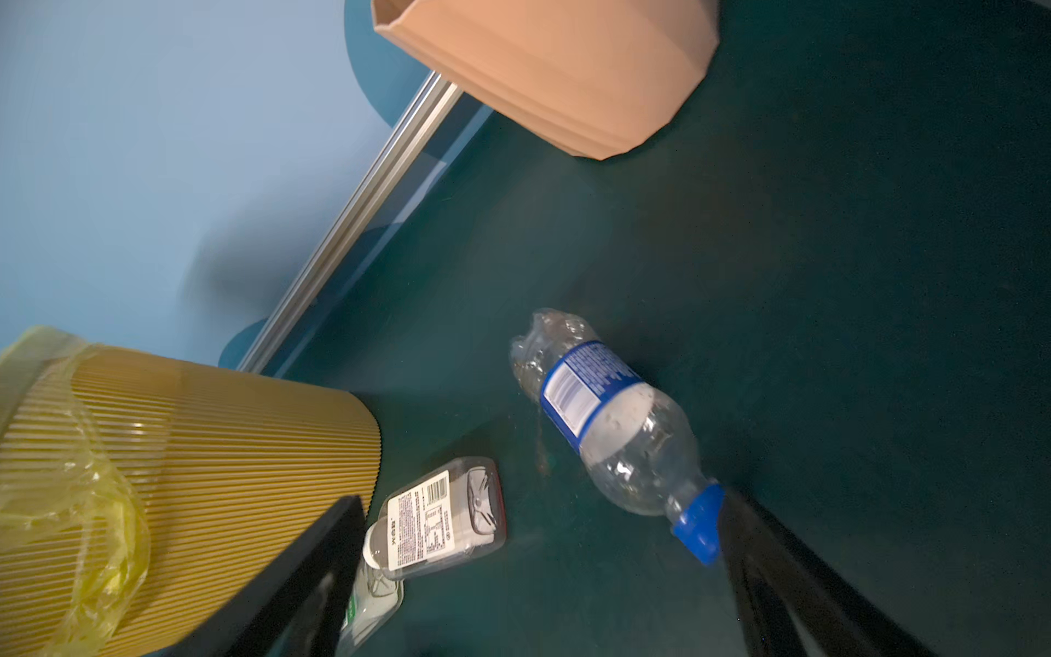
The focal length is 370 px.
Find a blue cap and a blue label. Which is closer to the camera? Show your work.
Blue cap: pixel (695, 528), depth ≈ 16.5 cm
Blue label: pixel (589, 375), depth ≈ 21.1 cm
Comparison: 16.5 < 21.1
Closer to the camera: blue cap
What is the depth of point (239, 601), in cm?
6.2
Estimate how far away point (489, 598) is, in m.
0.287
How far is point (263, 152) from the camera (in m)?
0.447
